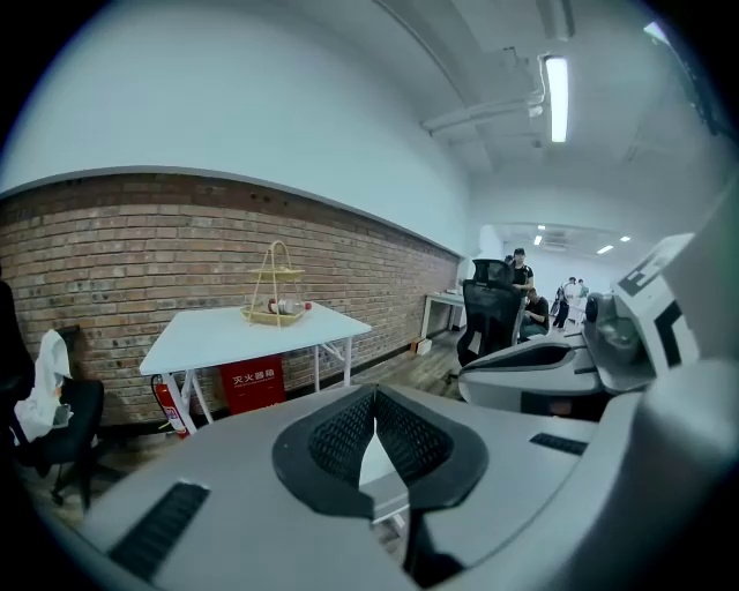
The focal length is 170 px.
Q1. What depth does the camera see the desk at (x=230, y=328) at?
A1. Its depth is about 0.55m.

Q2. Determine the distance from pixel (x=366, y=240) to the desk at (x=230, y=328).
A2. The distance is about 1.15m.

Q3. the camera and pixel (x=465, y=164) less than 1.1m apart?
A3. No.

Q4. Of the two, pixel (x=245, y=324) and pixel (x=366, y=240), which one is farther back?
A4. The more distant is pixel (x=366, y=240).

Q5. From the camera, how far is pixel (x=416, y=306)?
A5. About 2.14m.

